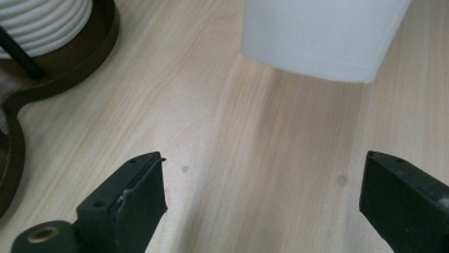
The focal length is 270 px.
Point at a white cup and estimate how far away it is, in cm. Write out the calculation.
Position in the image: (323, 39)
Opposite edges: (243, 41), (390, 41)
Size in the image = 390 - 243 = 147 px
Actual size ~ 5.0 cm
Depth = focal length * actual size / size in the image = 270 * 5.0 / 147 = 9.2 cm
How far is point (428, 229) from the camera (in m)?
0.07
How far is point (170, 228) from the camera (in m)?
0.13
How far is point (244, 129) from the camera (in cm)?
15.4
